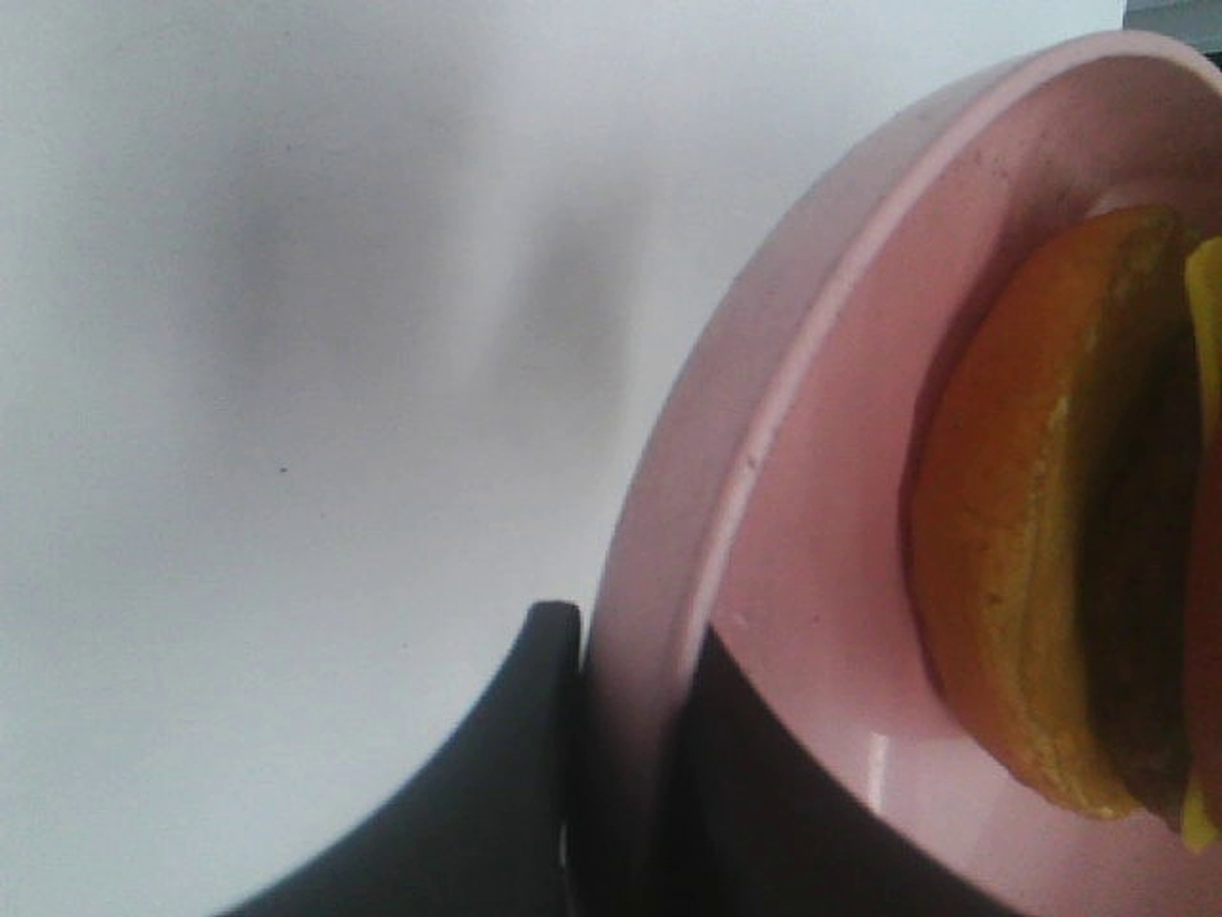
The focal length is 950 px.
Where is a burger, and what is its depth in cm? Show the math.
Position in the image: (1066, 505)
Edge pixels: (1064, 230), (1064, 807)
Apparent span = 807 - 230 = 577 px
True span ~ 9.1 cm
Depth = focal length * true span / apparent span = 950 * 9.1 / 577 = 15.0 cm
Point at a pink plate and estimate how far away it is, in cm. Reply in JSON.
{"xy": [757, 533], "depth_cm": 13.4}
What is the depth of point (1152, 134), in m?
0.146
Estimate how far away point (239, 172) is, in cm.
18.3
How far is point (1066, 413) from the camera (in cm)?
14.0
